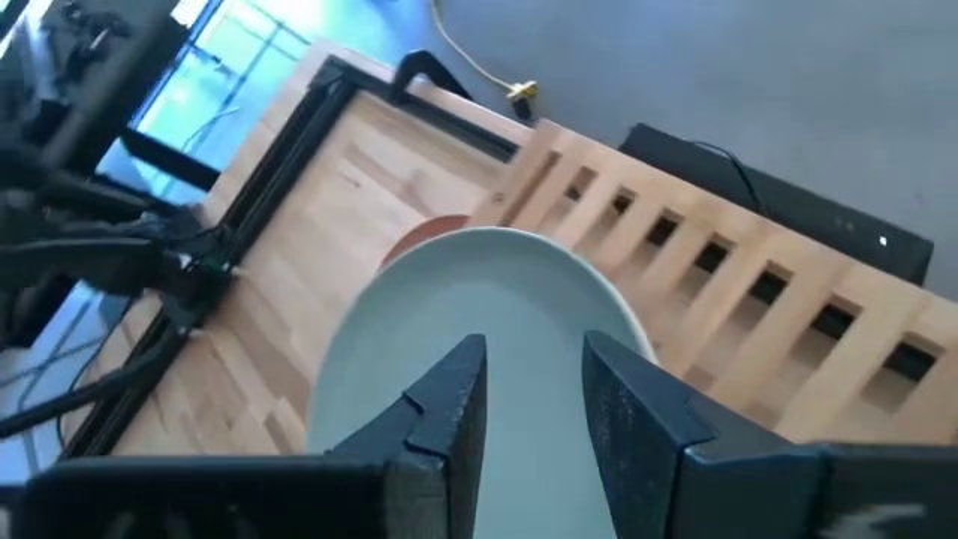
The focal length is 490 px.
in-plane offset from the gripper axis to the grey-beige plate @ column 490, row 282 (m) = 0.010 to the left and 0.038 down
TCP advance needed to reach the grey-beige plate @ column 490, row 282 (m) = 0.139
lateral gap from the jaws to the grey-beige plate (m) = 0.010 to the left
